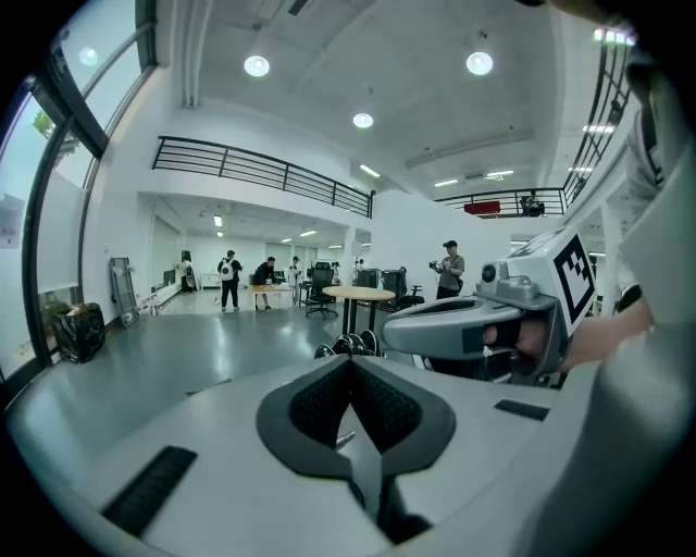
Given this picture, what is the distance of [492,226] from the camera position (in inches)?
115.91

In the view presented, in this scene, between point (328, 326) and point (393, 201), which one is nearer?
point (328, 326)

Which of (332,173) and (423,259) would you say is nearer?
(423,259)

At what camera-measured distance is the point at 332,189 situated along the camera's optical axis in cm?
470.5

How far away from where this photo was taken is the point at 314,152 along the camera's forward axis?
4269 millimetres

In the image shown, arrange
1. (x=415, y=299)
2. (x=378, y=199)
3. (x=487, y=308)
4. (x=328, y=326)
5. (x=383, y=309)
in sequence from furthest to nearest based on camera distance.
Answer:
(x=378, y=199) > (x=383, y=309) > (x=415, y=299) > (x=328, y=326) > (x=487, y=308)

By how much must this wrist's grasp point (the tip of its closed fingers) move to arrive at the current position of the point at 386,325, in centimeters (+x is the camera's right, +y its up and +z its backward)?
(2.1, 1.5, -1.0)

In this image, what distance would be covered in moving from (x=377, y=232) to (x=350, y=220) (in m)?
0.964

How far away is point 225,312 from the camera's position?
327.2 centimetres

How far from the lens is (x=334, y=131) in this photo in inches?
163.44

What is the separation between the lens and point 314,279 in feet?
12.089

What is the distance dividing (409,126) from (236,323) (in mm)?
7208

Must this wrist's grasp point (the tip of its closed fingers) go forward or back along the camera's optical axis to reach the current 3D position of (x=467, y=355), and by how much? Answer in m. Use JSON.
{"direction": "back", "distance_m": 0.020}

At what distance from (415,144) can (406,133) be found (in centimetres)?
66.8

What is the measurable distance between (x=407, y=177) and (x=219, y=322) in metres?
8.622

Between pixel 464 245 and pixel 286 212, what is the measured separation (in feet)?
14.446

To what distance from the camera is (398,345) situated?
0.362 feet

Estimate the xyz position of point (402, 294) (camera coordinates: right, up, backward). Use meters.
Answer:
(1.339, -0.462, -3.893)

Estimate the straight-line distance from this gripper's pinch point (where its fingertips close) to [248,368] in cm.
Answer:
194.4

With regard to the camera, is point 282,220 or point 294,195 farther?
point 282,220

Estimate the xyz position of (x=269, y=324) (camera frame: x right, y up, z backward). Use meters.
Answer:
(-1.467, -0.918, -2.814)

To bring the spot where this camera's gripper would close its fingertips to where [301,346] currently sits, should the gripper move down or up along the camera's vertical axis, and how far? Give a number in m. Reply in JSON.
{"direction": "down", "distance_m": 0.912}

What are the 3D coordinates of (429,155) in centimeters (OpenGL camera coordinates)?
(318.8, 476.3, -524.4)

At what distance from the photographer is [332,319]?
3.344m

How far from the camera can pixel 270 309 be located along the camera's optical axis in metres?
3.841

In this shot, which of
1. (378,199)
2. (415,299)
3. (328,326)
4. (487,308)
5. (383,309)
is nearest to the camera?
(487,308)

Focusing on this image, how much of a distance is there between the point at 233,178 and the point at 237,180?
0.330 ft
